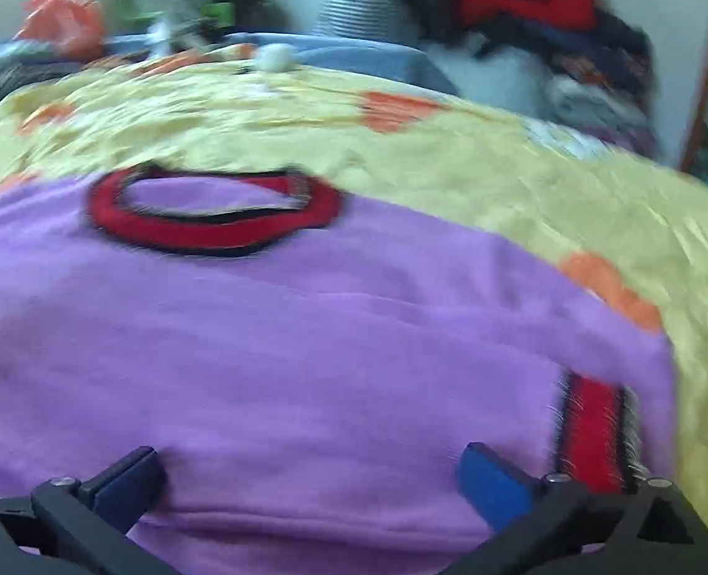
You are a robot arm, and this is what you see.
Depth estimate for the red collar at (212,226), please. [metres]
0.237 m

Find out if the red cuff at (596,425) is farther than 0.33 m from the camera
no

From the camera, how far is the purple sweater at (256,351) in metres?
0.172 m

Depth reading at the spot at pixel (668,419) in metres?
0.155 m

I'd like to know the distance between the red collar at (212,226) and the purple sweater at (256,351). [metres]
0.095 m

